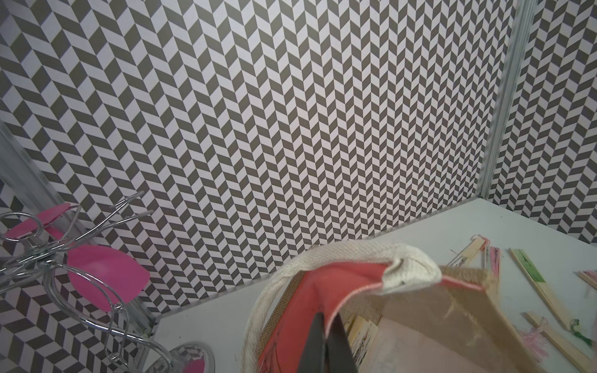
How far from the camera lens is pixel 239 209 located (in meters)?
0.528

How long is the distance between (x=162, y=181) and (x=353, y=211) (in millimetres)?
496

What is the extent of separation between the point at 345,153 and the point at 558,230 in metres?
0.717

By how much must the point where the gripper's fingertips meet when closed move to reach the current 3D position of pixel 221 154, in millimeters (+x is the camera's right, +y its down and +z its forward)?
(-211, -144, 370)

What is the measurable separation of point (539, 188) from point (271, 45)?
0.888m

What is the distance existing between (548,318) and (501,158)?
0.531 meters

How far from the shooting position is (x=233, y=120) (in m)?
0.449

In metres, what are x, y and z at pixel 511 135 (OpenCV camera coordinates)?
(0.656, -0.204, 0.696)

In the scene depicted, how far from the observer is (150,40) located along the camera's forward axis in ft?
1.160

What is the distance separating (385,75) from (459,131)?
0.327m

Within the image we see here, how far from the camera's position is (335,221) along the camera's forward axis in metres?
0.638

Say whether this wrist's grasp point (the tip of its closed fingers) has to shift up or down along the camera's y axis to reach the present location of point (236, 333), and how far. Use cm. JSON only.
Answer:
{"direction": "down", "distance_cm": 23.6}

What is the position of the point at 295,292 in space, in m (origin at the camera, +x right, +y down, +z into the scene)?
(-0.011, 0.047, 0.113)

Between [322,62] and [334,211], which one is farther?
[334,211]

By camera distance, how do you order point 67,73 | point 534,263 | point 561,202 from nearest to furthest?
point 67,73 < point 534,263 < point 561,202

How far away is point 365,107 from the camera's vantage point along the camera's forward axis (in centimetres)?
53.2

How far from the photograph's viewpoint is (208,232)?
0.524m

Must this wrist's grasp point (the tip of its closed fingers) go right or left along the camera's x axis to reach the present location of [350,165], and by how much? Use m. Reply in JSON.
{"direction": "right", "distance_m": 0.100}

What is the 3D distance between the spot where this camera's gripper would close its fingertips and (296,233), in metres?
0.520

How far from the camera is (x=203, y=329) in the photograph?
19.65 inches

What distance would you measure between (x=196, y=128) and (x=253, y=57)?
7.04 inches

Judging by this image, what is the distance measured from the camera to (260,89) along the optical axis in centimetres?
44.3

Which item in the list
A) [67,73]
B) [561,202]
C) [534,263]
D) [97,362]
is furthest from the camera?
[561,202]

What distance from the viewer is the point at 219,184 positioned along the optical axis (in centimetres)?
48.9

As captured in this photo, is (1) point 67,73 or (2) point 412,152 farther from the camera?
(2) point 412,152

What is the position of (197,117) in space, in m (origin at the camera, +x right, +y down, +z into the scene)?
(-0.240, -0.156, 0.423)

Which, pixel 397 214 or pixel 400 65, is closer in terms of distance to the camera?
pixel 400 65
